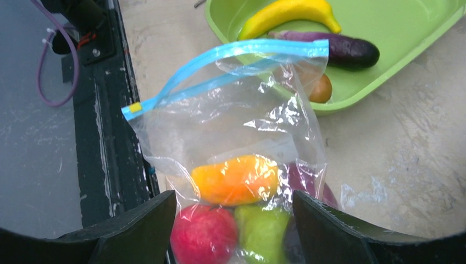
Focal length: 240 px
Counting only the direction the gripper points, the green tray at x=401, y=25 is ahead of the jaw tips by 30.2 centimetres.
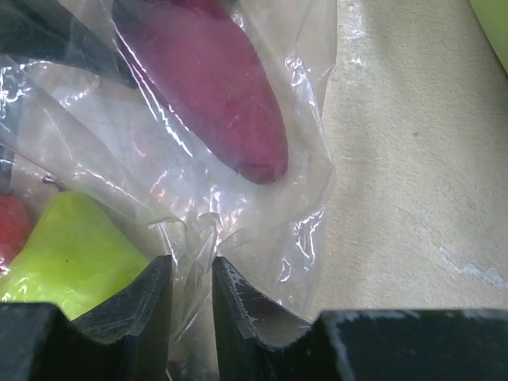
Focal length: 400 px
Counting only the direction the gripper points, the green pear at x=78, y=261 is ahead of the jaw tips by 0.9 centimetres.
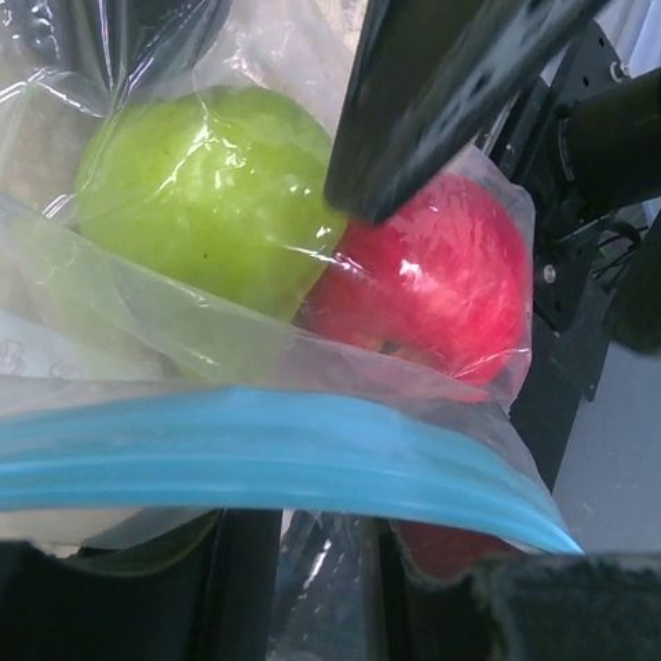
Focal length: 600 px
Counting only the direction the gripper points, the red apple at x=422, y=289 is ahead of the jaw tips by 4.9 centimetres.
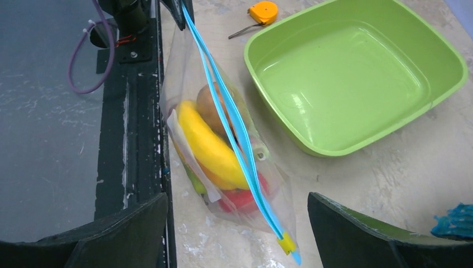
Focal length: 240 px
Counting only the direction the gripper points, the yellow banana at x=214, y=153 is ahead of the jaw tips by 10.7 centimetres.
